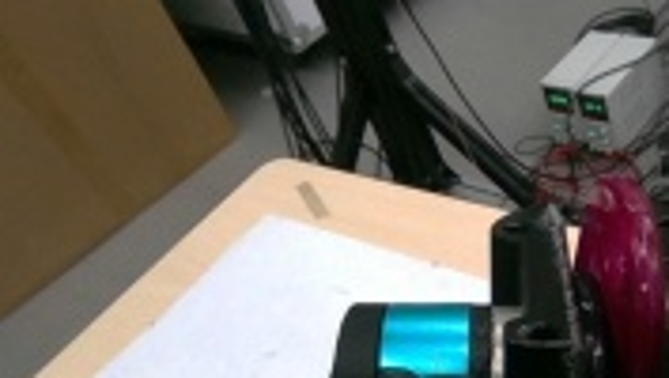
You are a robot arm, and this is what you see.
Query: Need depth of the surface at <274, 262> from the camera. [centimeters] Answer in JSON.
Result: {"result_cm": 67.7}
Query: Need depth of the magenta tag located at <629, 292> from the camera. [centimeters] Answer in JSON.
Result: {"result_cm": 8.4}
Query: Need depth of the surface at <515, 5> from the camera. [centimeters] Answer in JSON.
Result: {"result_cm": 226.8}
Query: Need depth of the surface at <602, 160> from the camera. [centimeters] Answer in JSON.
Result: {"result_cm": 159.2}
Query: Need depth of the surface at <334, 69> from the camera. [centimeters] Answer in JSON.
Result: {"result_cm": 234.3}
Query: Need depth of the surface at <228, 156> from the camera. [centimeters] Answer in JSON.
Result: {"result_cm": 227.9}
